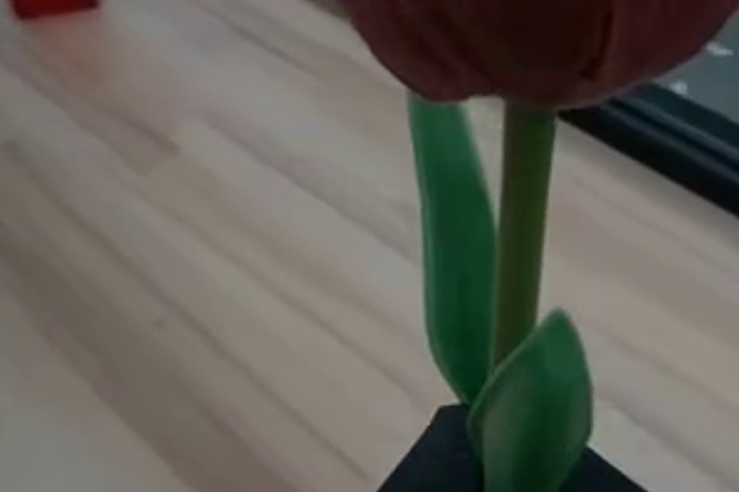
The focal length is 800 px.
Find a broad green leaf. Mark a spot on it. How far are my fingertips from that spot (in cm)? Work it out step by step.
Where the fingertips would meet: pixel (497, 436), depth: about 10.9 cm
Broad green leaf: pixel (535, 406), depth: about 8.6 cm
Forward = object depth - fingertip depth = 8.6 - 10.9 = -2.3 cm
Right of the fingertips: about 0.2 cm
Down from the fingertips: about -0.7 cm
Straight-line distance = sqrt(forward^2 + right^2 + down^2) = sqrt((-2.3)^2 + 0.2^2 + (-0.7)^2) = 2.4 cm
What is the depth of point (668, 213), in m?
0.407
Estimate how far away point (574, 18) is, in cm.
6.8
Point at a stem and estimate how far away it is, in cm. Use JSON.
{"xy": [527, 124], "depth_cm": 7.9}
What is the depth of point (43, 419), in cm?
33.6
